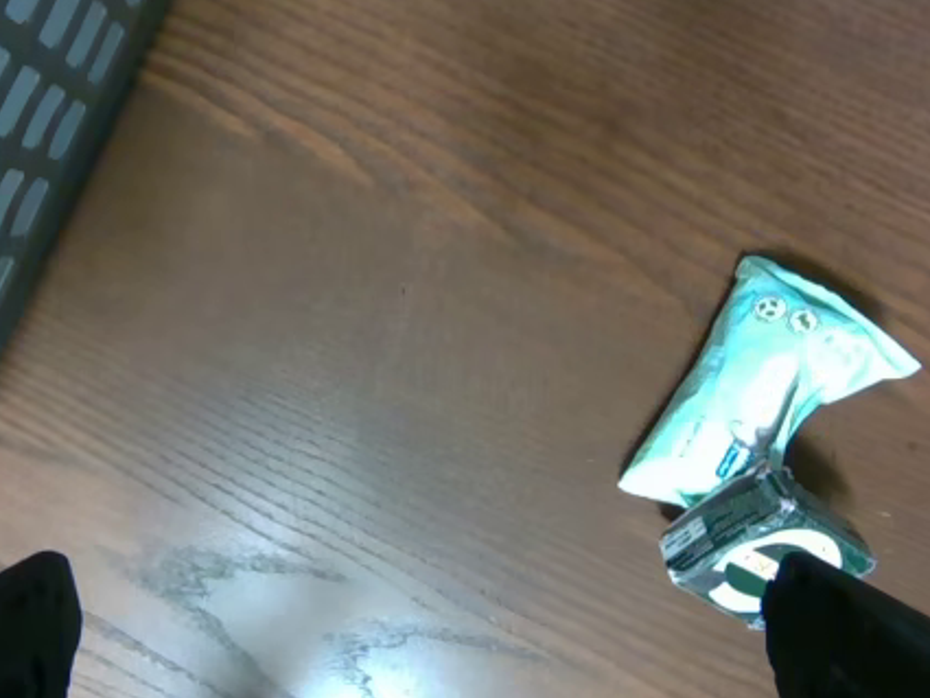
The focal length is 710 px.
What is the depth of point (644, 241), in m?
0.338
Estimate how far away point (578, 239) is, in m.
0.339
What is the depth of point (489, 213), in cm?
33.9
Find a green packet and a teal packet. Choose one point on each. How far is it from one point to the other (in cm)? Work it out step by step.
Green packet: pixel (762, 519), depth: about 28.9 cm
Teal packet: pixel (795, 353), depth: about 31.0 cm
Difference across the image: about 7.2 cm
Depth difference = 31.0 - 28.9 = 2.1 cm
Straight-line distance = sqrt(difference across the image^2 + depth difference^2) = sqrt(7.2^2 + 2.1^2) = 7.5 cm
